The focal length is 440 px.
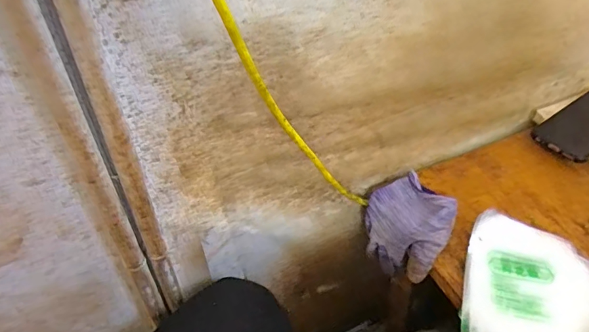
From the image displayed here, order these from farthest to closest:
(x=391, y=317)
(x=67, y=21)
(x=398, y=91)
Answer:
1. (x=391, y=317)
2. (x=398, y=91)
3. (x=67, y=21)

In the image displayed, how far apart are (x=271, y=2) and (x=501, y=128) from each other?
17.94 inches

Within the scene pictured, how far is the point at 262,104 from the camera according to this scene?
424 mm

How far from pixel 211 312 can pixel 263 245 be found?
0.101 metres

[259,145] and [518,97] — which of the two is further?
[518,97]

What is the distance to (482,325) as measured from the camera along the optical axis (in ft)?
1.395

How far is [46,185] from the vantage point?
0.372m

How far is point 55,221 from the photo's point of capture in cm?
39.8

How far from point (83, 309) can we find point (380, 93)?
0.407 m

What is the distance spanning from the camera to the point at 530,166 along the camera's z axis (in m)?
0.605

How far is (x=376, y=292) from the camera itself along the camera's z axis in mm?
754

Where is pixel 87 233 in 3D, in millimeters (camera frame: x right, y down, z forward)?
(-196, 63, 421)

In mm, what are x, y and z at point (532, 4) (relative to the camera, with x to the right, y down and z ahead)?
(269, -182, 501)

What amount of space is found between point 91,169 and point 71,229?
0.289ft

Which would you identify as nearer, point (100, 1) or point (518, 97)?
point (100, 1)

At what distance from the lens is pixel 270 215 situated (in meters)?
0.537

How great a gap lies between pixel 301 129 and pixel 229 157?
0.081 metres

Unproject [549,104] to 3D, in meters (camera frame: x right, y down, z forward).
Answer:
(0.391, -0.095, 0.677)

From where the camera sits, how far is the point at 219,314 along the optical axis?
1.736ft

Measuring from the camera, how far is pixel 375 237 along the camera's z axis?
1.829 ft

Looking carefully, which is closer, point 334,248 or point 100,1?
point 100,1

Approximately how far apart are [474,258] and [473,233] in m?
0.029

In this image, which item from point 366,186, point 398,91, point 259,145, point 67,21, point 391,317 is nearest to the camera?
point 67,21
